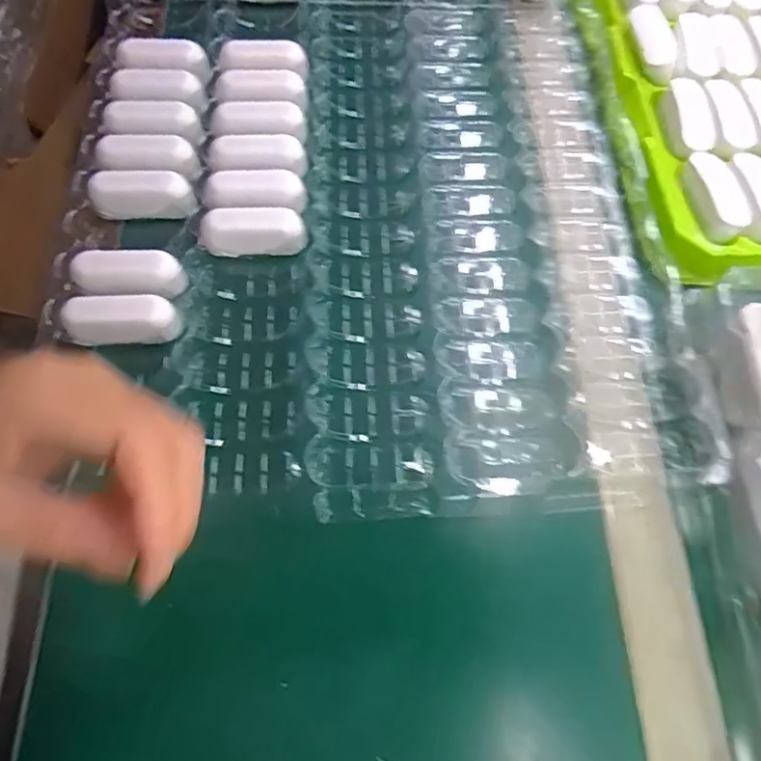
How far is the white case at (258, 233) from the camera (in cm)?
37.8
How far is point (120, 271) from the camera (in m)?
0.34
